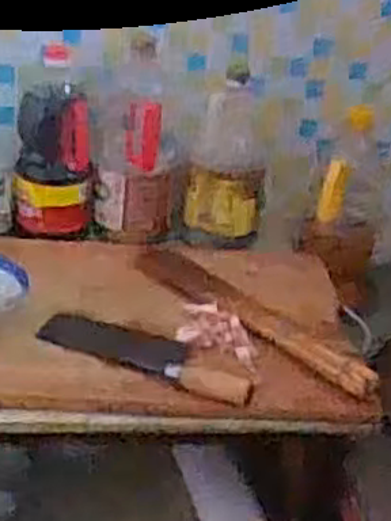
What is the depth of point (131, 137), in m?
1.201
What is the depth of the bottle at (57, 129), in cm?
125.1
